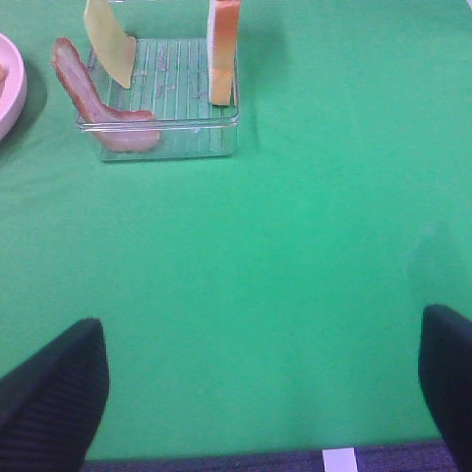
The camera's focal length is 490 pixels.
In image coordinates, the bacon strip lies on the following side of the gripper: left.
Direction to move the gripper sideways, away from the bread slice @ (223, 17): right.
